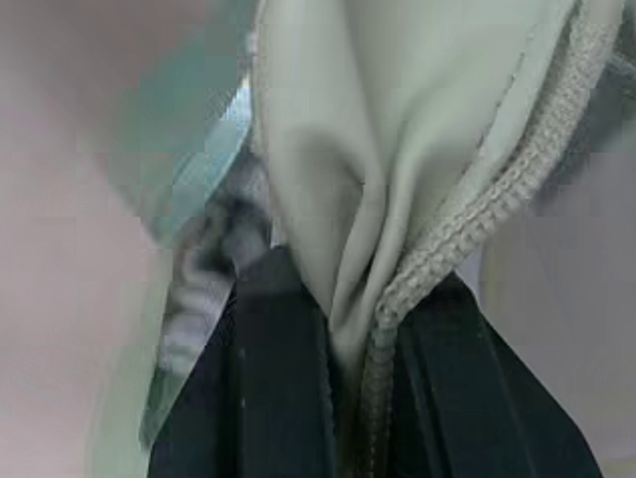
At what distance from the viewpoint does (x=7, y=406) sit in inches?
8.03

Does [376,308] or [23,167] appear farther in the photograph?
[23,167]

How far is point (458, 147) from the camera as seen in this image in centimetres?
7.8

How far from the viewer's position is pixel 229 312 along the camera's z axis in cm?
7.4

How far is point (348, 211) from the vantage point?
7.6cm

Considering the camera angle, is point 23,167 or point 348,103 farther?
point 23,167

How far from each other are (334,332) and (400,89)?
2.7cm

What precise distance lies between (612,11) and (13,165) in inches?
7.38

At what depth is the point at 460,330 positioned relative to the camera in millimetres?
71

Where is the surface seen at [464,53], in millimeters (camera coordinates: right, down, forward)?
(15, -20, 84)

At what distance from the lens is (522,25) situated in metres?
0.085

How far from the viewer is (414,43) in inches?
3.39

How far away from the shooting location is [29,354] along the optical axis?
0.211 m

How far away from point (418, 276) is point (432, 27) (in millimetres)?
30

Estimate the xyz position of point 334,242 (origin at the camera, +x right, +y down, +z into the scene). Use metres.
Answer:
(0.001, 0.000, 0.076)

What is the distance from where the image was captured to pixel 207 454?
2.54 inches

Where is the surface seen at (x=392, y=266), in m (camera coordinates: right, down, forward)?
(0.007, 0.002, 0.074)

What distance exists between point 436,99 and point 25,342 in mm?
165
